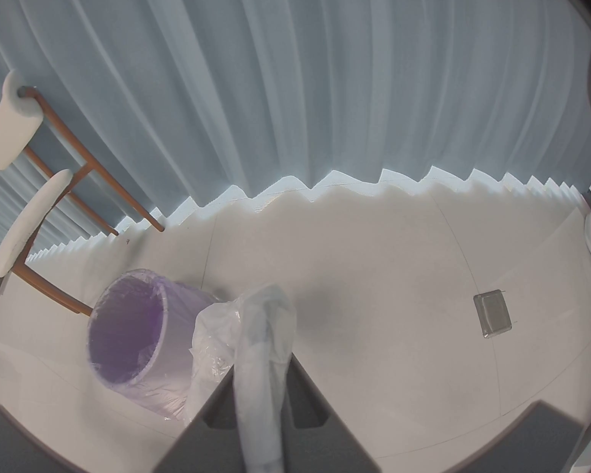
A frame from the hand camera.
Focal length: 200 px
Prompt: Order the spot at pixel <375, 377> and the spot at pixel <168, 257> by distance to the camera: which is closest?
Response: the spot at pixel <375, 377>

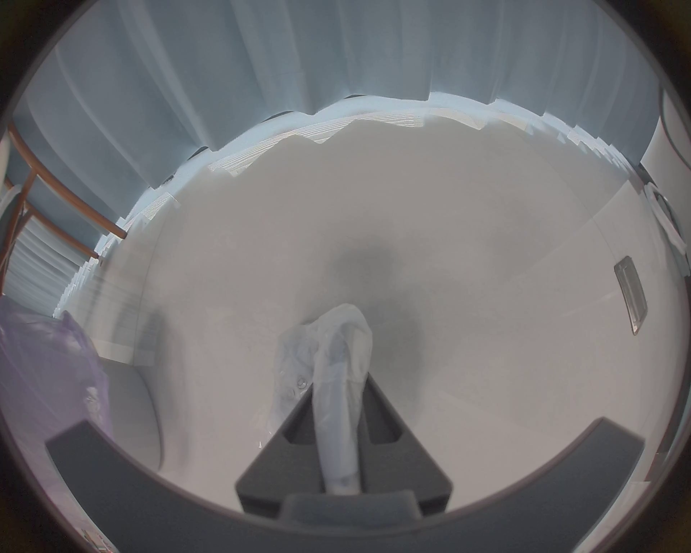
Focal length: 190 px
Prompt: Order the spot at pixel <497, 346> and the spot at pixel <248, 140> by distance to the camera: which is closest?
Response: the spot at pixel <497, 346>

